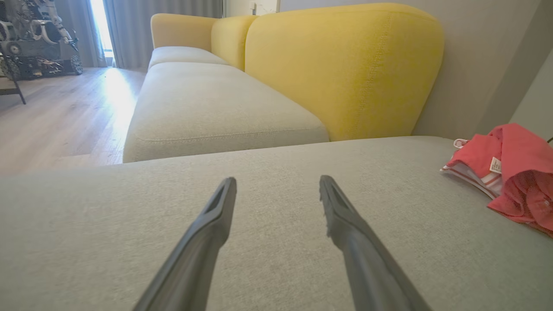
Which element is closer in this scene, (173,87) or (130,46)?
(173,87)

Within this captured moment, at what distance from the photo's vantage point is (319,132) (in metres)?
0.660

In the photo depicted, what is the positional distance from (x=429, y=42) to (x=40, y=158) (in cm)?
157.5

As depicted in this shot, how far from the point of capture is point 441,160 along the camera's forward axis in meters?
0.403

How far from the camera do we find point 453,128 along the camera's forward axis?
65.7 centimetres

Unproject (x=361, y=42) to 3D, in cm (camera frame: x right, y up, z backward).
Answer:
(23.2, 33.5, -56.9)

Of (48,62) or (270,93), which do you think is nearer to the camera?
(270,93)

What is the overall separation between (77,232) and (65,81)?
9.231 ft

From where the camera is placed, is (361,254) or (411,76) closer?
(361,254)

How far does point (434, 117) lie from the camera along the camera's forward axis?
2.289 feet

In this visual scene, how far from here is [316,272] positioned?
0.592ft

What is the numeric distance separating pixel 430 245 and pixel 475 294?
5.2cm

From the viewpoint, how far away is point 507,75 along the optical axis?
20.82 inches

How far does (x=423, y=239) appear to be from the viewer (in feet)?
0.726

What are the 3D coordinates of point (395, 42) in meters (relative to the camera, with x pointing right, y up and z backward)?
(0.308, 0.315, -0.534)

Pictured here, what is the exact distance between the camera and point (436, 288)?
0.178m

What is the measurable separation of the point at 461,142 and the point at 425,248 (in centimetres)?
26.3
